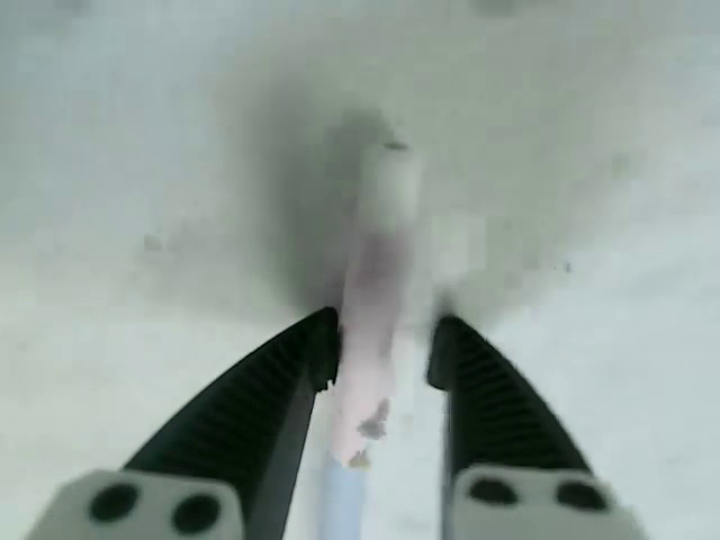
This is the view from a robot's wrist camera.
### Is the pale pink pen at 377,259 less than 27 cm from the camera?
Yes

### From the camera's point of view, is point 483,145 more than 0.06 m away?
Yes

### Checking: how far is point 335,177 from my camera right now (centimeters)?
12.6 cm

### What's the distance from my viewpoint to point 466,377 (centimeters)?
10.9 cm

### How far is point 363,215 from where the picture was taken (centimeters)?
12.9 cm

